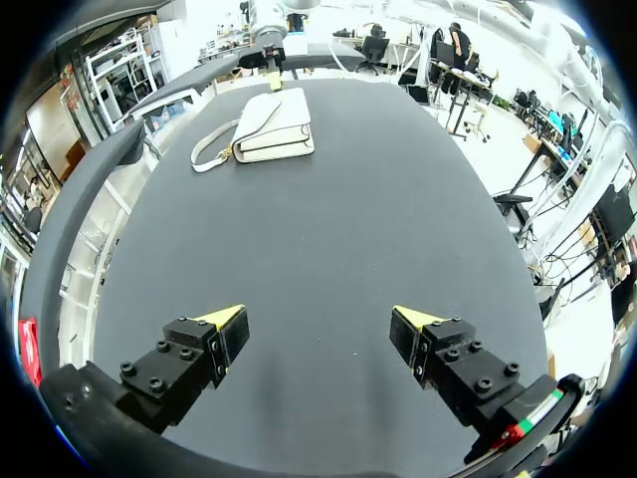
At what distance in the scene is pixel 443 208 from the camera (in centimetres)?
27.8

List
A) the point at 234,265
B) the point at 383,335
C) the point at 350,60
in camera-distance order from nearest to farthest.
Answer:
the point at 383,335 → the point at 234,265 → the point at 350,60

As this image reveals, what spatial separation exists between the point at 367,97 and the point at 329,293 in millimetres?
574

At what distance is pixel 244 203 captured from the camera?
290 mm

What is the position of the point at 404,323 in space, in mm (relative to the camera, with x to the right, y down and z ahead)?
(42, 42, 91)

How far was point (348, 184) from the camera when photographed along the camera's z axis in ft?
0.995

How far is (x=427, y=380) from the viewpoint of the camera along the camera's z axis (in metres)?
0.063

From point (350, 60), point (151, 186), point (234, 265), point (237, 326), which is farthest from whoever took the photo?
point (350, 60)

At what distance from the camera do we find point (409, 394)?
0.501ft

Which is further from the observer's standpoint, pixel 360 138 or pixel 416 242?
pixel 360 138

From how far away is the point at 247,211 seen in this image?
28.1cm

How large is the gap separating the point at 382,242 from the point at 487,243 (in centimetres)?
17.6

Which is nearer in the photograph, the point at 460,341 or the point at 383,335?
the point at 460,341

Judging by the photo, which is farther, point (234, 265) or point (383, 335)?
point (234, 265)

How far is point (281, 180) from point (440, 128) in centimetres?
43.0

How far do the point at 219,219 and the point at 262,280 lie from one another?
0.118 m

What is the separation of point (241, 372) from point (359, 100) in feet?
2.121

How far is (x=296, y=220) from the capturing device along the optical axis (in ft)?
0.887

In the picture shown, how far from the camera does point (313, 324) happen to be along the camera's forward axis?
0.201 metres

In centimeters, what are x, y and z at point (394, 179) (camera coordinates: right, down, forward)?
(12.1, -9.1, 31.0)

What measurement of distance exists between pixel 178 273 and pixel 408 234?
30.6 centimetres

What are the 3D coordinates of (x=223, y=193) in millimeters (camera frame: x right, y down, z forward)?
(-149, -68, 303)

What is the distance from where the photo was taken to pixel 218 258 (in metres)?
0.243
